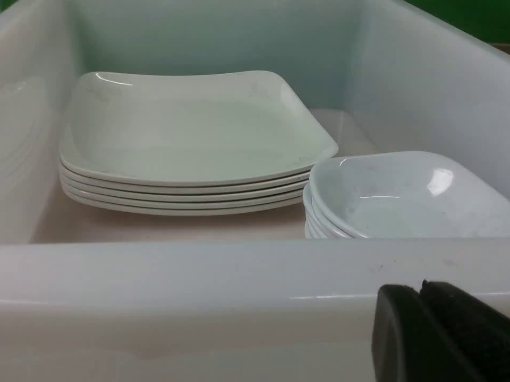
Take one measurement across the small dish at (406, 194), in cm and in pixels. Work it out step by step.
Physical size ≈ 11.8 cm
Edges: (312, 194), (500, 194)
Size in the image = 500 − 312 = 188 px
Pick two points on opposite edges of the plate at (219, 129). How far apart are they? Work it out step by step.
Physical size ≈ 22.2 cm
Edges: (63, 130), (323, 128)
Size in the image = √((323 − 63)² + (130 − 128)²) = 260 px
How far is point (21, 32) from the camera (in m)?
0.35
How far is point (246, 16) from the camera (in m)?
0.53
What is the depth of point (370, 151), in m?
0.50
